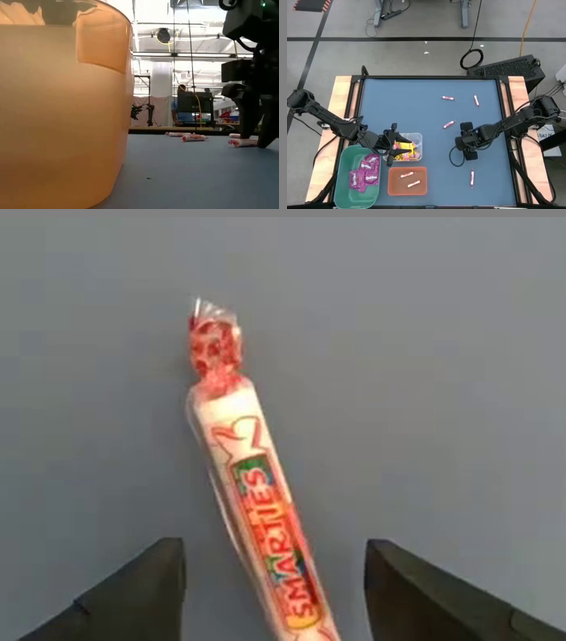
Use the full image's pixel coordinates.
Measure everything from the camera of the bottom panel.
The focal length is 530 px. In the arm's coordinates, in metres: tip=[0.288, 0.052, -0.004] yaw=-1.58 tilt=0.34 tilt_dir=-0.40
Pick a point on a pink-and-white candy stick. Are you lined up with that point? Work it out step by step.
Pink-and-white candy stick: at (260, 525)
Going straight down, the gripper lands at: (280, 557)
Error right in the image ~ -0.005 m
Error up in the image ~ 0.008 m
Image right, in the arm's axes = (cos(yaw), sin(yaw)) = (cos(-1.58), sin(-1.58)) = (-0.009, -1.000)
Image up, in the arm's axes = (-sin(yaw), cos(yaw)) = (1.000, -0.009)
Move = error right * image right + error up * image up = -0.005 * (-0.009, -1.000) + 0.008 * (1.000, -0.009) = (0.008, 0.005) m
Target = tip + move = (0.288, 0.052) + (0.008, 0.005) = (0.296, 0.057) m
Length of the move = sqrt(0.008**2 + 0.005**2) = 0.009 m
Lined up (within 0.02 m)? 0.009 < 0.02, so yes
